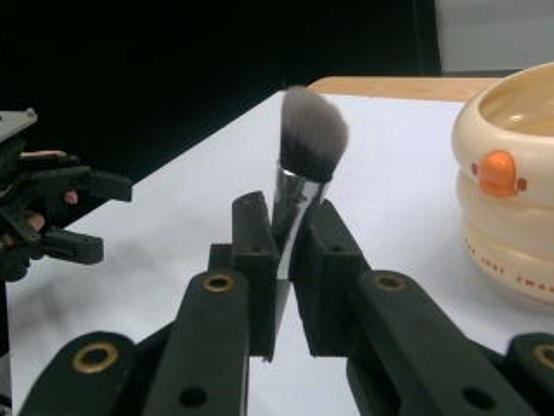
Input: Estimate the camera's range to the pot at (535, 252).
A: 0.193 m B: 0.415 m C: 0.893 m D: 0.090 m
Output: A
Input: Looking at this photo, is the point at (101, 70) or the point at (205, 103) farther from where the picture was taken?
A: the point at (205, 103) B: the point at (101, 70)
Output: A
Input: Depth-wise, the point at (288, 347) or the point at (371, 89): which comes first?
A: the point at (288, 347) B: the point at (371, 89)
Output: A
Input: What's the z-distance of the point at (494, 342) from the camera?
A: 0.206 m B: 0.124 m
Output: A
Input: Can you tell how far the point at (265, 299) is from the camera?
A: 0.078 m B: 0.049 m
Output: A
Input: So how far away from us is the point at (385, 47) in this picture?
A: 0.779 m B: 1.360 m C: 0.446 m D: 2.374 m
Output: B
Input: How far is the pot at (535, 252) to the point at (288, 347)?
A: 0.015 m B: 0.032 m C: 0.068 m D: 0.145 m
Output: D
